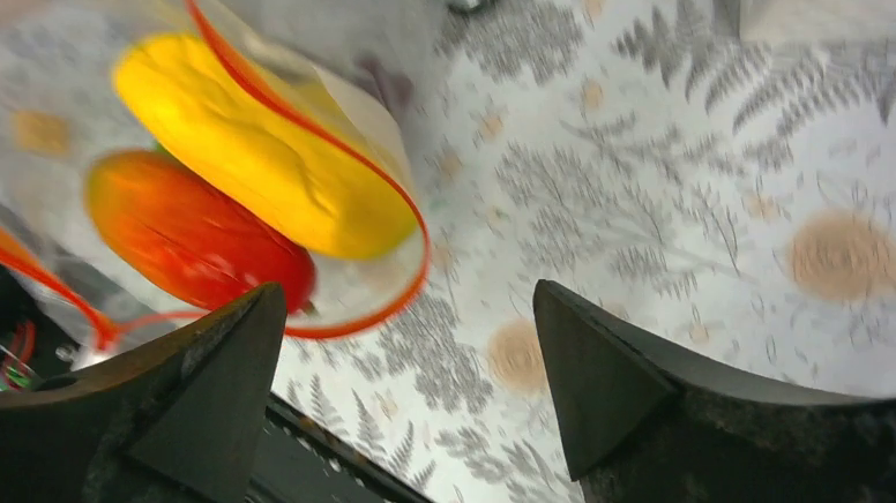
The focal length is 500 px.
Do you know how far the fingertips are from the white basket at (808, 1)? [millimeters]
212 mm

